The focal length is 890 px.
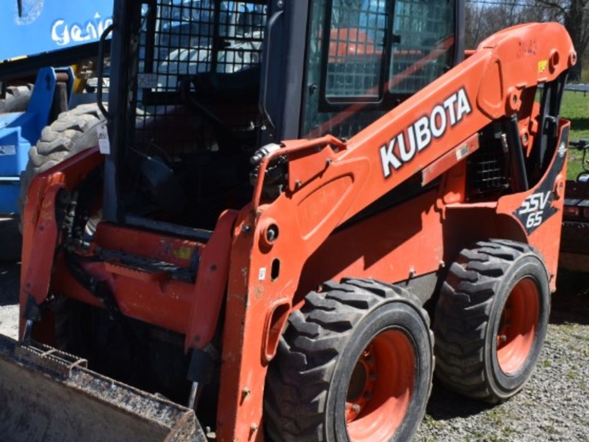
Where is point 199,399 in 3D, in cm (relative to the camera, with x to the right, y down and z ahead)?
(-42, 80, 392)

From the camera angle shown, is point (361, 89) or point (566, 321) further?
point (566, 321)

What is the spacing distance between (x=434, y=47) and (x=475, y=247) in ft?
3.60

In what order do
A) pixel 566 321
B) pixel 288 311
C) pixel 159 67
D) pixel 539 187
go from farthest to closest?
pixel 566 321
pixel 539 187
pixel 159 67
pixel 288 311

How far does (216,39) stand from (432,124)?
3.96 ft

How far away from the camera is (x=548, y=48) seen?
5.43m

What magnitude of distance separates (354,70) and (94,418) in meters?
1.97

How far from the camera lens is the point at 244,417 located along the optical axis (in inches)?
137

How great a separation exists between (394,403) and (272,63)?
65.1 inches

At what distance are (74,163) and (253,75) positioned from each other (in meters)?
1.05

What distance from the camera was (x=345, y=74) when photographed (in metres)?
4.14

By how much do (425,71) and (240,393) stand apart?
2.11 meters

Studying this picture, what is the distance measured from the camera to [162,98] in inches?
180

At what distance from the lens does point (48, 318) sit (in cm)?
437

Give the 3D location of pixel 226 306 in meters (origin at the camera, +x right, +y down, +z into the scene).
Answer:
(-0.27, 0.34, 3.52)

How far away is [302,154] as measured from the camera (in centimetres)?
365

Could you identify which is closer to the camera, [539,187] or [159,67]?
[159,67]

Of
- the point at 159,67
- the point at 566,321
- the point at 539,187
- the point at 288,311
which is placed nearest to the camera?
the point at 288,311

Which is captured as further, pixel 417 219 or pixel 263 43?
pixel 417 219

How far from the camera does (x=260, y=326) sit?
3.50 m

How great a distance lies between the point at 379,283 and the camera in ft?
13.2

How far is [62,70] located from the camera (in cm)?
812

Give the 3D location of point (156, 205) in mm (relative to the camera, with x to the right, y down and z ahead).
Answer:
(-695, -78, 4445)
